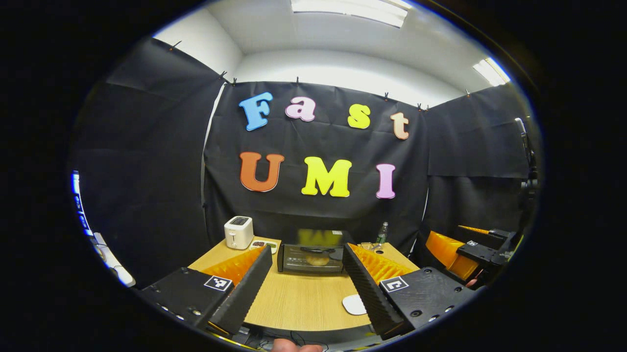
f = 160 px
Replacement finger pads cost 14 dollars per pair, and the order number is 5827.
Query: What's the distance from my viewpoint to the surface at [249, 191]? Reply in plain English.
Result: The depth is 0.973 m.
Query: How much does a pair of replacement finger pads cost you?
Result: A pair of replacement finger pads costs 14 dollars.
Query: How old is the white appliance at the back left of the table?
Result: I can't tell its age from the photo.
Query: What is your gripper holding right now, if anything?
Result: Nothing, it looks empty
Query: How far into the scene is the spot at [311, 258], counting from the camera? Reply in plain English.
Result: The spot at [311, 258] sits about 0.573 m away.
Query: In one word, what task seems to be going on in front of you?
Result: Unclear
